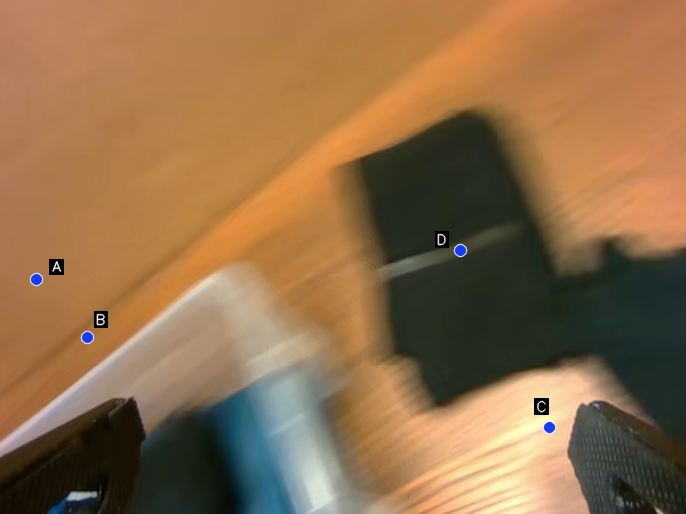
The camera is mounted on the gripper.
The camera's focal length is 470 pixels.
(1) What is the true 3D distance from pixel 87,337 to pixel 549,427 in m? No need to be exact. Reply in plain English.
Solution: distance from pixel 87,337 to pixel 549,427 is roughly 0.58 metres
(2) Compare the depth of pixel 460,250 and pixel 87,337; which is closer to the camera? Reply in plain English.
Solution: Comparing pixel 460,250 with pixel 87,337, the nearer to the camera is pixel 460,250.
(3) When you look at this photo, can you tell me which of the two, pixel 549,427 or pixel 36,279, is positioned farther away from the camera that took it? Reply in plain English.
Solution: Between pixel 549,427 and pixel 36,279, the more distant from the lens is pixel 36,279.
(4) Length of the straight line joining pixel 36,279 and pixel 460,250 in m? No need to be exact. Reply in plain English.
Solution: From pixel 36,279 to pixel 460,250 it is 0.50 metres.
